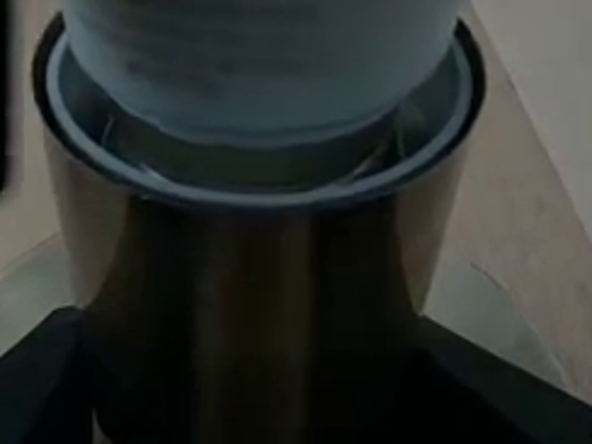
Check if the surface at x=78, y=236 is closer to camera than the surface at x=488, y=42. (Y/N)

Y.

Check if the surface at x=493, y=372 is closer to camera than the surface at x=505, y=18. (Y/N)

Y.

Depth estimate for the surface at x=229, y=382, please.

Roughly 0.078 m.

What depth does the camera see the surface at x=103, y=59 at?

Roughly 0.063 m.

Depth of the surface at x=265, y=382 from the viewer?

Roughly 0.078 m.

